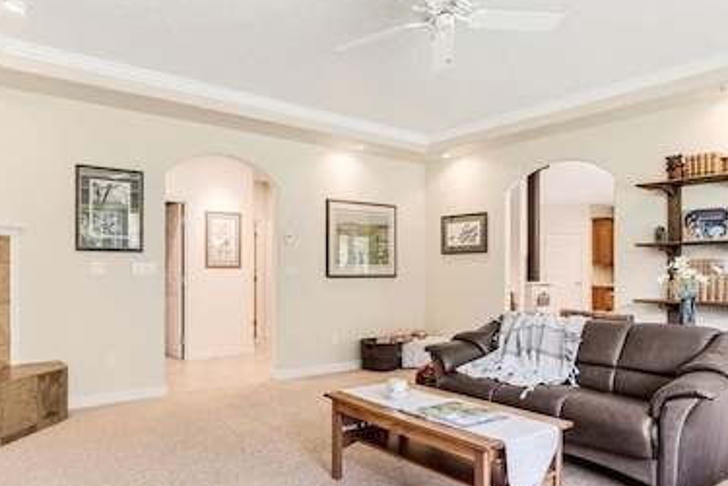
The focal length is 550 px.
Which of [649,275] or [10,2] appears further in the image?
[649,275]

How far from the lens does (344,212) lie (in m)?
6.46

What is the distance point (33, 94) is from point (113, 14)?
55.2 inches

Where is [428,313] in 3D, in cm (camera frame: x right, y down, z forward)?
(82, 95, 717)

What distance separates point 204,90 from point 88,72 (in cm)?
97

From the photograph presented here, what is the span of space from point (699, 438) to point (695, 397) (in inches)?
10.6

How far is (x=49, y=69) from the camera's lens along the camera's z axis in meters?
4.02

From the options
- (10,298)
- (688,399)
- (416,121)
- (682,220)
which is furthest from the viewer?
(416,121)

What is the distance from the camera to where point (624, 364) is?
3569 millimetres

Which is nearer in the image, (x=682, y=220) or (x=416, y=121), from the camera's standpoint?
(x=682, y=220)

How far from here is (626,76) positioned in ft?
15.8

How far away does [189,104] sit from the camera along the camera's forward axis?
4720 mm

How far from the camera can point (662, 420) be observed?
2765 millimetres

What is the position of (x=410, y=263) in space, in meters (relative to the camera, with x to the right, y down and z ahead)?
(0.58, 0.28, 7.16)

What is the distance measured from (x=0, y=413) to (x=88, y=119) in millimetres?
2482

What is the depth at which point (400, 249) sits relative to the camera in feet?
23.1

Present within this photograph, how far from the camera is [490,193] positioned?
21.3 ft

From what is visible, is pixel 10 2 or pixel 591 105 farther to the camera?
pixel 591 105

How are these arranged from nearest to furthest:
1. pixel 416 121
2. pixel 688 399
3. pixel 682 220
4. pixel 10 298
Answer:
pixel 688 399
pixel 10 298
pixel 682 220
pixel 416 121

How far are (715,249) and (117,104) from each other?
5.21m

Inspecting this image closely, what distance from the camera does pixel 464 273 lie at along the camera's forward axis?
676 centimetres

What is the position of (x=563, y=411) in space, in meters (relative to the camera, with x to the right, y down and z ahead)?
(1.14, 0.98, 3.17)

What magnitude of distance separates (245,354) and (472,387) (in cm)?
454
